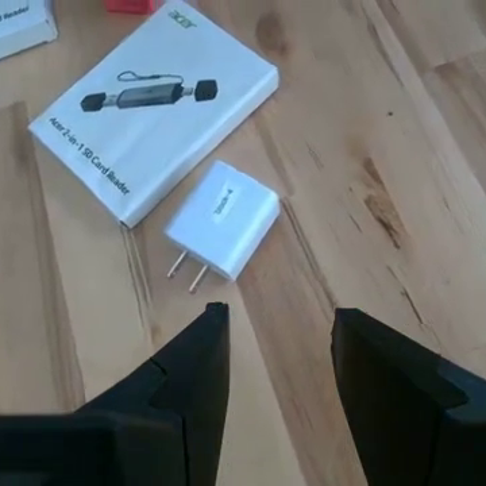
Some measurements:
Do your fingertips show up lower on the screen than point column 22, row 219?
yes

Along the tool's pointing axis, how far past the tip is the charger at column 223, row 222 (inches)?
4

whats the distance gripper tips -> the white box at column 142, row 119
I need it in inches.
7

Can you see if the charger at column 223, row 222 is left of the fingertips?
yes

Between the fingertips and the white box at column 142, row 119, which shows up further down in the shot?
the fingertips

